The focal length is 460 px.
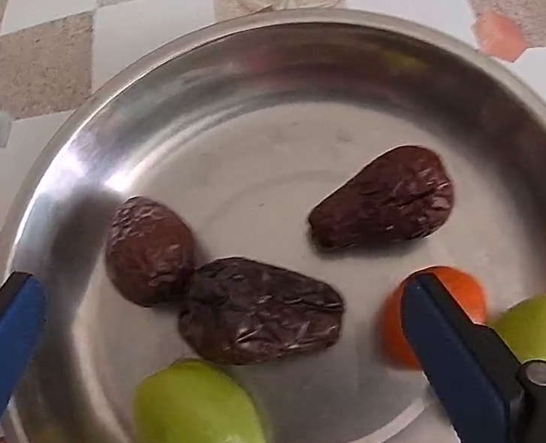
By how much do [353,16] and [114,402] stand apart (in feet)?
0.603

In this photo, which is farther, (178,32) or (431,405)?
(178,32)

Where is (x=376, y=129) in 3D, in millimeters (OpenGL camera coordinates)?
(45, 38, -193)

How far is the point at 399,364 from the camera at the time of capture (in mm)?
165

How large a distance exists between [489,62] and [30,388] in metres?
0.217

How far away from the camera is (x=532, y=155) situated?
0.165 m

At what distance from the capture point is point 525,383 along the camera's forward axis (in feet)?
0.241

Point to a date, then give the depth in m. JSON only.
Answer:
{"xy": [258, 322], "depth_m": 0.144}

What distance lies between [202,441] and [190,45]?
0.148 meters

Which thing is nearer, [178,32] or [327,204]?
[327,204]

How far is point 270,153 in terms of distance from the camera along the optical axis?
195mm

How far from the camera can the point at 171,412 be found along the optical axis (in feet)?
0.429

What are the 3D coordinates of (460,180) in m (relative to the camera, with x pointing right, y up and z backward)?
(0.080, 0.015, -0.185)

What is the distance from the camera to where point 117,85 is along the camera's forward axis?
6.80 inches

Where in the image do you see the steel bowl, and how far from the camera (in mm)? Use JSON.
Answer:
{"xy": [258, 54], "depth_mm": 185}

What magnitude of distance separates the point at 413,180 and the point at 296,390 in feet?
0.284

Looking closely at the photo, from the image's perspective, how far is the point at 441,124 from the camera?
0.187 m

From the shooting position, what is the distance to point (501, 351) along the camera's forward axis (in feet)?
0.267
